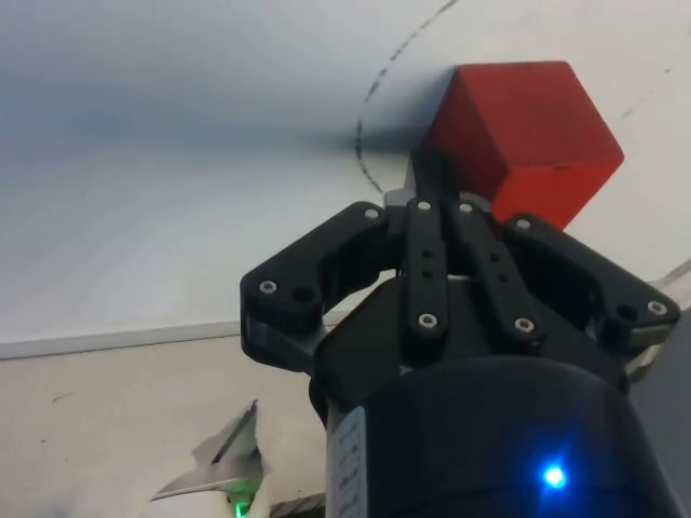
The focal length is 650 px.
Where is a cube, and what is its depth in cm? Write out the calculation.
Pixel: (525, 124)
Opposite edges: (455, 72), (593, 196)
Apparent span = sqrt((593 - 455)^2 + (196 - 72)^2) = 186 px
Real span: about 7.0 cm
Depth = focal length * real span / apparent span = 650 * 7.0 / 186 = 24.5 cm
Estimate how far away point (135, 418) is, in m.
0.496
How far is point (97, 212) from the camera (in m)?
0.268
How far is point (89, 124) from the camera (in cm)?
22.6
